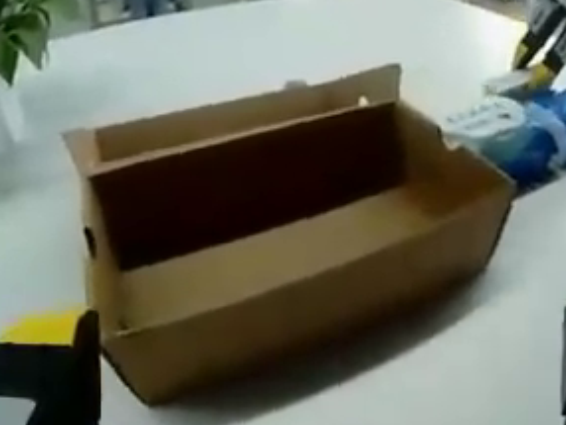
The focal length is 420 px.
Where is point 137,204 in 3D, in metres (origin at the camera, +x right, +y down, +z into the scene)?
(-0.119, -0.003, 0.330)

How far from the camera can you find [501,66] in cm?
64.8

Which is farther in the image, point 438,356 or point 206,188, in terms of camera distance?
point 206,188

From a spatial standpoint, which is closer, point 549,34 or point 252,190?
point 252,190

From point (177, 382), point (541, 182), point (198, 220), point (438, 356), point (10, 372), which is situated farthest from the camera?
point (541, 182)

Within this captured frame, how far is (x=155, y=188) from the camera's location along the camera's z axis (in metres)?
0.33

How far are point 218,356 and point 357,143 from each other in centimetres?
23.3

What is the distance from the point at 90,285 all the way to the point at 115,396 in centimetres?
9.7

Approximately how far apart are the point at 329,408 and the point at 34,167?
452 millimetres

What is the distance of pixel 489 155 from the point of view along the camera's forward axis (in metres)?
0.37

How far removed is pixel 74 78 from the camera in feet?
2.27

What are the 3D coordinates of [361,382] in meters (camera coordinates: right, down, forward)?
(0.050, 0.118, 0.267)

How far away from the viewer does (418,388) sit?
0.26 meters

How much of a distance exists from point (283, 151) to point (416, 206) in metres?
0.14

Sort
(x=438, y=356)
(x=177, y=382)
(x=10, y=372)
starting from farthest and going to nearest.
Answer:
(x=438, y=356) → (x=177, y=382) → (x=10, y=372)

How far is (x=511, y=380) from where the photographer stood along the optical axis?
0.25 metres

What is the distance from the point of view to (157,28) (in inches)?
35.32

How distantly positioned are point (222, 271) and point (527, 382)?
0.25 metres

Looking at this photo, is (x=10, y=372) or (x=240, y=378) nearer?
(x=10, y=372)

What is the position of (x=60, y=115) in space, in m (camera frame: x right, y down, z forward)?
(-0.352, -0.135, 0.580)

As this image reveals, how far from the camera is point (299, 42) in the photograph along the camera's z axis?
29.81 inches

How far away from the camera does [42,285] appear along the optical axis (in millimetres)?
337

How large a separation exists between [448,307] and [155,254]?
24.6 cm
